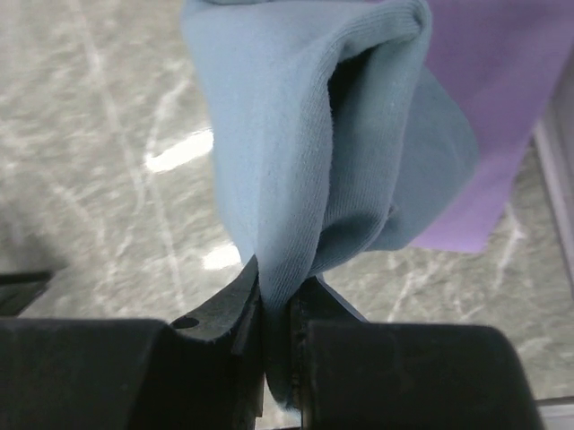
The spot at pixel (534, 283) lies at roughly 14.0 in from the camera.
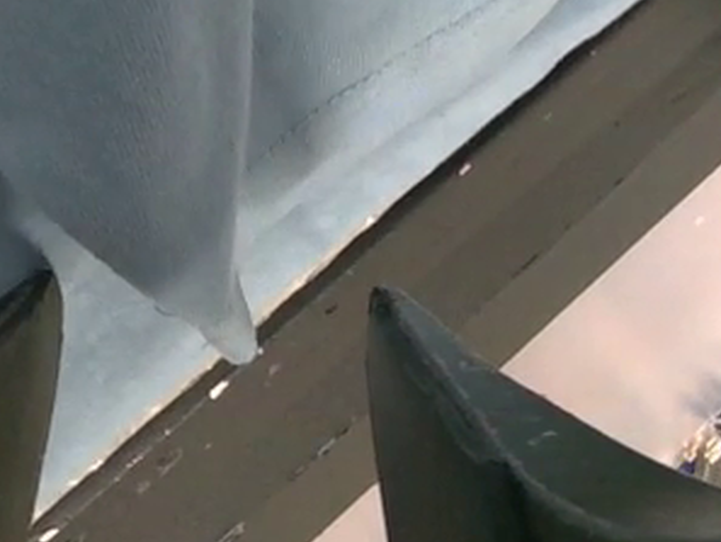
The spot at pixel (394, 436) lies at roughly 4.7 in from the camera.
